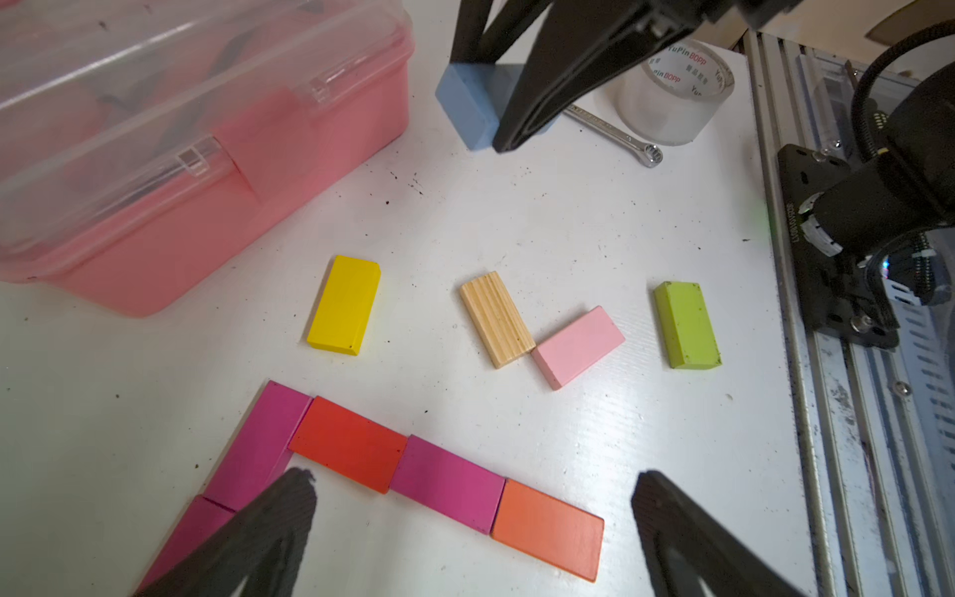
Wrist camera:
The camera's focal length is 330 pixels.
The maximum extent of the orange block at (x=548, y=527) is roughly 6.0 centimeters.
Measured along its longest side, the red block at (x=349, y=445) is about 5.9 centimeters.
The straight-line distance between the orange block at (x=548, y=527) and the magenta bar at (x=259, y=445) is 16.4 centimeters.
The distance of the white counter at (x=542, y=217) from the magenta block at (x=446, y=483) is about 19.9 centimeters.
